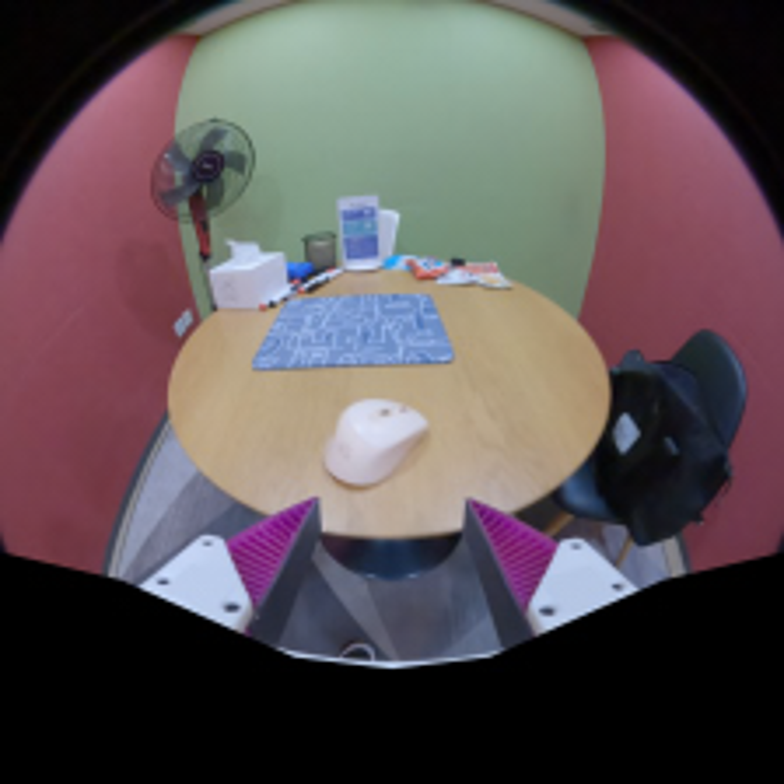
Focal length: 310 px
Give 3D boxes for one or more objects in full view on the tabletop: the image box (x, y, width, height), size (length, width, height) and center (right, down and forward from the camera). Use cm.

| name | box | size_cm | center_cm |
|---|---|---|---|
| white computer mouse | [326, 399, 101, 87] | [9.3, 6.5, 4.2] | [-1.7, 4.9, 29.2] |

